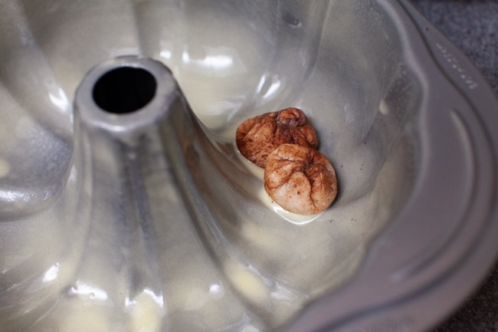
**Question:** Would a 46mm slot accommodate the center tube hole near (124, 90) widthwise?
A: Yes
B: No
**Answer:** A

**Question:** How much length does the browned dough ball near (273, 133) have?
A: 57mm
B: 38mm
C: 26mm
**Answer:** B

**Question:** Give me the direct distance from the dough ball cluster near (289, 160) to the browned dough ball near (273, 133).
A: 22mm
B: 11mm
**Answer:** A

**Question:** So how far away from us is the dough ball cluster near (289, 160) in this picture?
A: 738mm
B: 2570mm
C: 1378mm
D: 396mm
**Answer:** D

